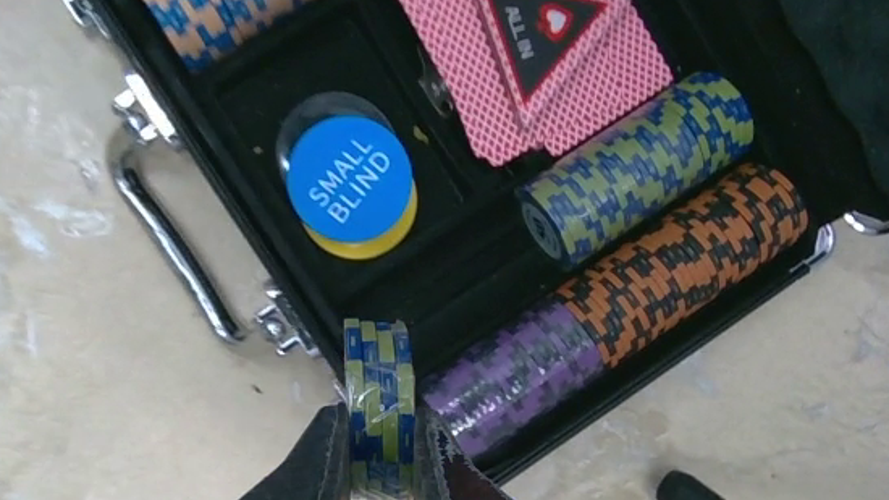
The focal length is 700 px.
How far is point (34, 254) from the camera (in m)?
0.29
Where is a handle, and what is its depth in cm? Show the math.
Position in the image: (131, 186)
Opposite edges: (111, 139), (226, 341)
Size in the image = sqrt((226 - 111)^2 + (341 - 139)^2) = 232 px
Real size ≈ 9.8 cm
Depth = focal length * real size / size in the image = 700 * 9.8 / 232 = 29.6 cm
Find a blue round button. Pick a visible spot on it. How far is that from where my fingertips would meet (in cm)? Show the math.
Where the fingertips would meet: at (380, 462), depth ≈ 14.8 cm
Blue round button: at (349, 175), depth ≈ 28.0 cm
Forward = object depth - fingertip depth = 28.0 - 14.8 = 13.2 cm
Right of the fingertips ≈ -1.4 cm
Down from the fingertips ≈ -9.1 cm
Total distance = sqrt(forward^2 + right^2 + down^2) = sqrt(13.2^2 + (-1.4)^2 + (-9.1)^2) = 16.1 cm
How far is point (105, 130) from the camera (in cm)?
29.3
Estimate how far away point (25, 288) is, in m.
0.29
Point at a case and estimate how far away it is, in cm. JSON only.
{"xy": [883, 44], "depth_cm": 26.0}
